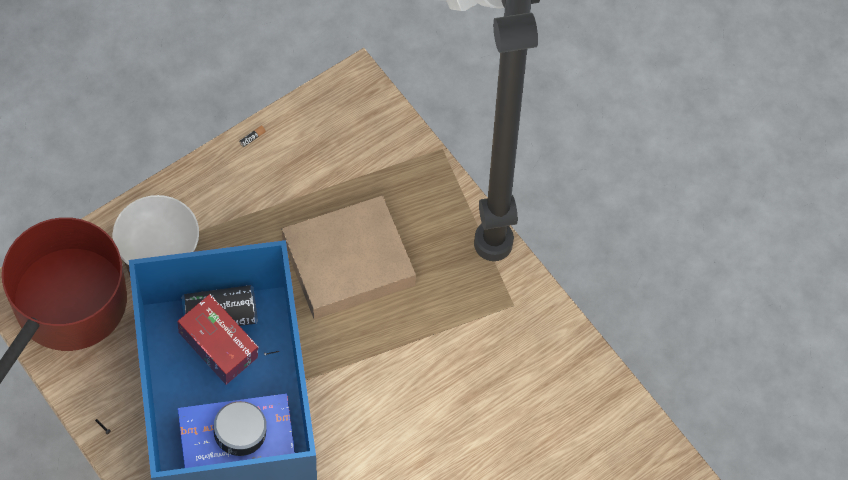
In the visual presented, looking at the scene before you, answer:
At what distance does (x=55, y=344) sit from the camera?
3.364m

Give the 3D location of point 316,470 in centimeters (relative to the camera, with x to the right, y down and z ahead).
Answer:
(-17.3, 37.1, 320.8)

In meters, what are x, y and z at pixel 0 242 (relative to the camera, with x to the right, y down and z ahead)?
(-0.884, 0.005, 4.163)

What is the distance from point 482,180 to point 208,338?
116.0 centimetres

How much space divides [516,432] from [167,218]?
71.9cm

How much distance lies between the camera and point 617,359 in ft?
11.215

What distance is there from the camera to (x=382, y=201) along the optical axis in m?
3.481

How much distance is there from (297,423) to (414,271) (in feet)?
1.085

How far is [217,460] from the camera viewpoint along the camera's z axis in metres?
3.241

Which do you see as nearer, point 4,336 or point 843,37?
point 4,336

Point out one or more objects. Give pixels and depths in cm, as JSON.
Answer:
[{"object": "can", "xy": [240, 428], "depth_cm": 320.8}, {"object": "box", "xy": [348, 257], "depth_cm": 343.2}]

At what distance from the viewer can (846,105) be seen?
4380mm

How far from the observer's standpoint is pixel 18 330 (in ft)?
11.162

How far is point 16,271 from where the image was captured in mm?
3405

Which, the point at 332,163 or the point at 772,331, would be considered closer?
the point at 332,163

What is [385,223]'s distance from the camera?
346.3 cm

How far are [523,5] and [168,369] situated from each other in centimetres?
88.9

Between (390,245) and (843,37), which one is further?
(843,37)
